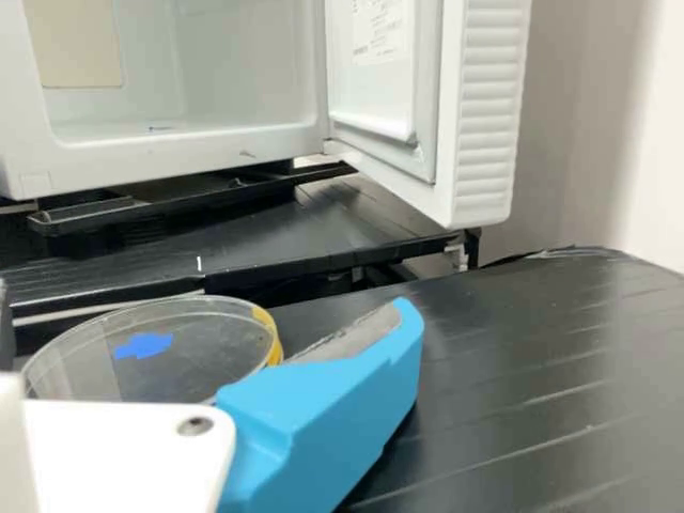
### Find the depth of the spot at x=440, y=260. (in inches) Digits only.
14.3

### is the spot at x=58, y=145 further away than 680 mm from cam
no

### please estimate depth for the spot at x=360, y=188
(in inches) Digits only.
19.8

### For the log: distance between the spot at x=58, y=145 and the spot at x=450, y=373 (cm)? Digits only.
32.3

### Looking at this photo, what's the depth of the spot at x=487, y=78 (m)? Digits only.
0.220

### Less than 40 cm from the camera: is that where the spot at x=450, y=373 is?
yes

